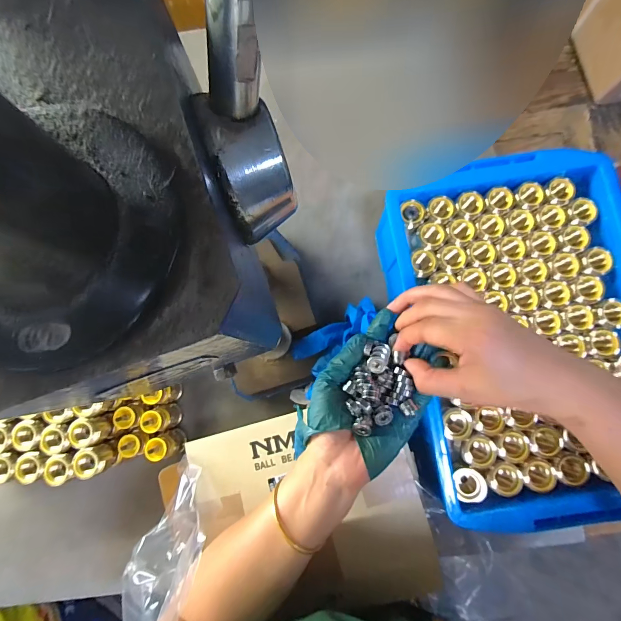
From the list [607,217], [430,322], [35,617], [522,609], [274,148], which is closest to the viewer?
[274,148]

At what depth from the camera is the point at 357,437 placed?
0.893 ft

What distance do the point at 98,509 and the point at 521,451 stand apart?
1.650 ft

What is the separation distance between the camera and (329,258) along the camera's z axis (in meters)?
0.455

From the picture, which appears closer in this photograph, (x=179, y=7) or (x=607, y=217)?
(x=607, y=217)

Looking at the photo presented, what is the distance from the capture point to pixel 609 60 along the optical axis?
45.4 cm

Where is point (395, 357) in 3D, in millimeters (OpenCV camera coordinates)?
(73, 40, 287)

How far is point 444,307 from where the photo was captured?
0.854 ft

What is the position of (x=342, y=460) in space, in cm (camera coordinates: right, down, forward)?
(2.5, 12.0, 26.5)

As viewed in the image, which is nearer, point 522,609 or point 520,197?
point 520,197

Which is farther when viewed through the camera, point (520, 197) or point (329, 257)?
point (329, 257)

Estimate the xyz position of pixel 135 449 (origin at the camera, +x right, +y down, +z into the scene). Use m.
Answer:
(-0.200, 0.159, 0.380)

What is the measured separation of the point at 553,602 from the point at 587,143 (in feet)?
3.709

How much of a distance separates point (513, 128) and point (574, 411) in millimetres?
466

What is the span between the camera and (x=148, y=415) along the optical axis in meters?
0.383

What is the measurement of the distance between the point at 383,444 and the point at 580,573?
108.6 centimetres

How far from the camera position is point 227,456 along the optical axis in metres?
0.366

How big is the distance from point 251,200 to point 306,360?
305 mm

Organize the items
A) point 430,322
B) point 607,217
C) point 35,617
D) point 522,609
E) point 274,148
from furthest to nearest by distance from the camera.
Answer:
1. point 522,609
2. point 35,617
3. point 607,217
4. point 430,322
5. point 274,148

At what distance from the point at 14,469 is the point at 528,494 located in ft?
1.726

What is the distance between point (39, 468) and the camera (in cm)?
35.4

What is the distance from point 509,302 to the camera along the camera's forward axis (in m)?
0.350

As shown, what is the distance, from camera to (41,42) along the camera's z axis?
0.075m
